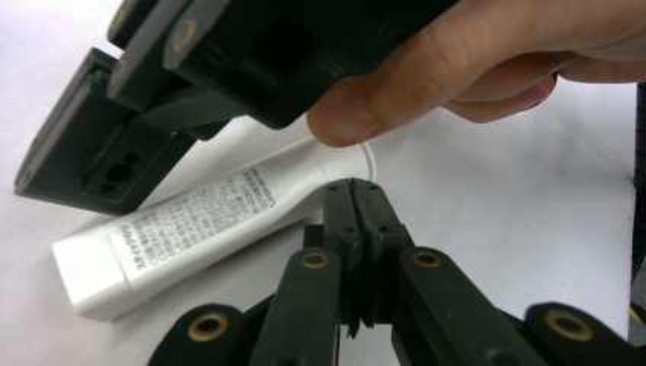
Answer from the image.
> Need to know how long the small white tube is before moving on. Roughly is fine. Write numbers in words.
nine centimetres
> I'm about to grab the small white tube. How wide is it? Roughly is fine. Write numbers in words.
two centimetres
> At what distance from the camera does the small white tube appear? Roughly is fine. Write numbers in words.
eight centimetres
